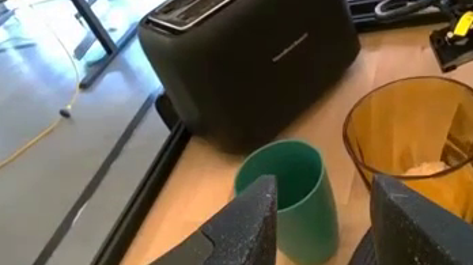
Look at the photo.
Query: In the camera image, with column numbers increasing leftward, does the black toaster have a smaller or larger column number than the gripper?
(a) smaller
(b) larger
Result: (b)
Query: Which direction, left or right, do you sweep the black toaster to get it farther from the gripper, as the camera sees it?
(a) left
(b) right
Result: (a)
